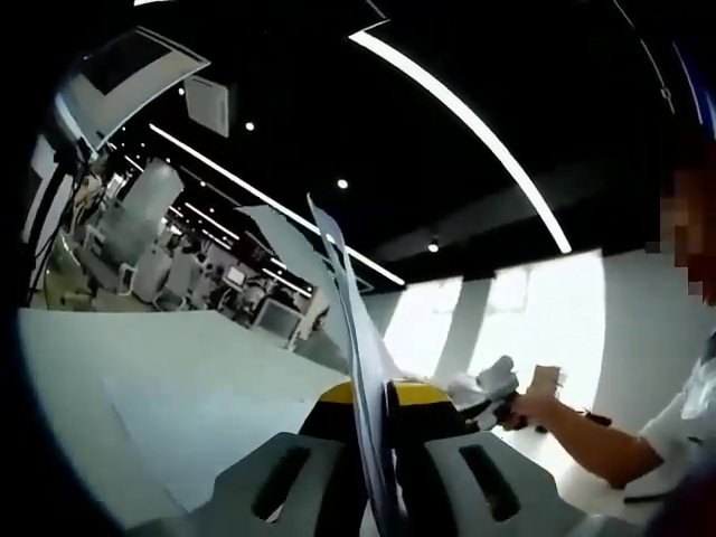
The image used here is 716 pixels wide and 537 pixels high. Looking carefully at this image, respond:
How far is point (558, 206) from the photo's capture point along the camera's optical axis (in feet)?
6.810

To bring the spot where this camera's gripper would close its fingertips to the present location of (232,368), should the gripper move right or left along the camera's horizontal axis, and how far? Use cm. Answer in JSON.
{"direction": "left", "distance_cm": 25.5}

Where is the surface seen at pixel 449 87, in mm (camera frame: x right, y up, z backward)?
(501, 1298, -1268)

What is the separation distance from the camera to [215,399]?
0.186m

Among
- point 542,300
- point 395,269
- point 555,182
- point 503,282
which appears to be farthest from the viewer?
point 395,269

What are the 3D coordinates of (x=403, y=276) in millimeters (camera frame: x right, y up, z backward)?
(533, -172, -5202)

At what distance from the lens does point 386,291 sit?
238.04 inches

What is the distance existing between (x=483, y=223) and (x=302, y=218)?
2.989m

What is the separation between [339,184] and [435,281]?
2731 millimetres

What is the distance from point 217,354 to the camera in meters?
0.349

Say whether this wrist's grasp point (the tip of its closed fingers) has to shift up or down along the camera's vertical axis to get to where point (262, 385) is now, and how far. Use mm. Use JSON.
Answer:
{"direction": "down", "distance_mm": 151}

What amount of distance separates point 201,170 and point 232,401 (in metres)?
5.889

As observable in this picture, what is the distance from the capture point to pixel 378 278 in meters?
5.817

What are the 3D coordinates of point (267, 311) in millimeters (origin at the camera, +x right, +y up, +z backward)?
(-1098, -419, -2123)

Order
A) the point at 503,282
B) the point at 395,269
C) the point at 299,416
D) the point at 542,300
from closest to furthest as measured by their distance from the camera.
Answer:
the point at 299,416, the point at 542,300, the point at 503,282, the point at 395,269

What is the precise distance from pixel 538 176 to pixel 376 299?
4.997 metres

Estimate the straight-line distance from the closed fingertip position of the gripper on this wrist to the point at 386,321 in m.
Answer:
5.217

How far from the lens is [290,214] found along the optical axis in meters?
3.915

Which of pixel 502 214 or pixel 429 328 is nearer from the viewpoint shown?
pixel 502 214

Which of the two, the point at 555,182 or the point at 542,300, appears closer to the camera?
the point at 555,182

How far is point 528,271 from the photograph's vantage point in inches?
112.37

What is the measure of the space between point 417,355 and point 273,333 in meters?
2.515

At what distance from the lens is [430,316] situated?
162.20 inches

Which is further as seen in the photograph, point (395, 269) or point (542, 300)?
point (395, 269)

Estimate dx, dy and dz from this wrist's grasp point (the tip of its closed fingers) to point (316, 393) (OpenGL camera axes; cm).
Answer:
(-14.2, -23.4, -35.0)

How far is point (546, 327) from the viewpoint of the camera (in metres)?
2.209

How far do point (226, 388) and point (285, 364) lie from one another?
0.437 m
